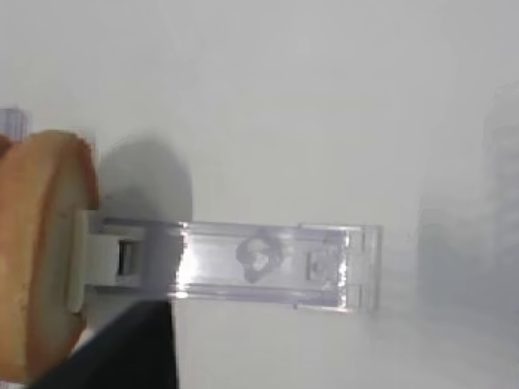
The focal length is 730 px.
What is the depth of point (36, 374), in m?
0.259
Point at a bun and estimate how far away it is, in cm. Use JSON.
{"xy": [23, 328], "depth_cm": 24.1}
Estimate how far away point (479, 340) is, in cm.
32.2
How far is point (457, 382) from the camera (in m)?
0.321
